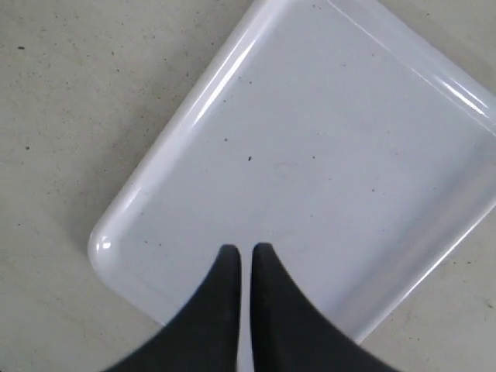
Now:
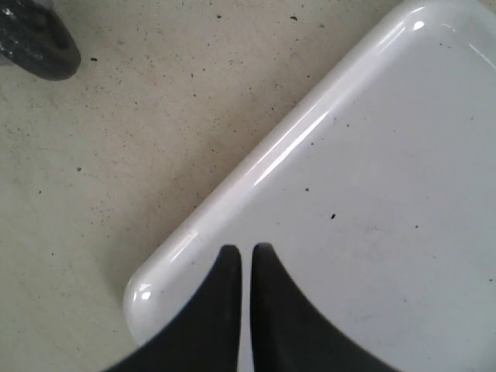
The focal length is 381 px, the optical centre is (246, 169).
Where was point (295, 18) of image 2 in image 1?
out of view
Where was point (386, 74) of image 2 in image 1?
[274, 35]
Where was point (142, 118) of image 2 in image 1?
[76, 95]
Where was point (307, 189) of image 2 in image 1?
[226, 139]
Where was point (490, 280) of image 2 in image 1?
[371, 189]
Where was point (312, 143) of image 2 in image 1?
[224, 101]
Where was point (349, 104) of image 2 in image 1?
[249, 64]
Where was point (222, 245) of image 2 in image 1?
[163, 195]
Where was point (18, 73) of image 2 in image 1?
out of view
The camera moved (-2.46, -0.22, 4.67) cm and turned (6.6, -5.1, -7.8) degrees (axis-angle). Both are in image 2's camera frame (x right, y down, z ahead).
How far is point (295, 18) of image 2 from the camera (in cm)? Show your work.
Match in image 1: out of view, so can't triangulate
Depth by eye ≈ 21.4 cm
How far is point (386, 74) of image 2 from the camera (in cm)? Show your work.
Match in image 1: (274, 35)
Lens distortion: small
Corrected for the turn = (274, 35) rotated by (-6.6, 5.1, 7.8) degrees = (322, 88)
Disparity in x = 322 - 386 = -64 px
Pixels from centre = 322 - 246 = 76 px
Depth = (focal length · move right - pixels from centre · move ahead) / disparity = (381 · (-2.46) - 76 · 4.67) / (-64) = (-937.26 - 354.92) / (-64) = -1292.18 / (-64) = 20.2 cm
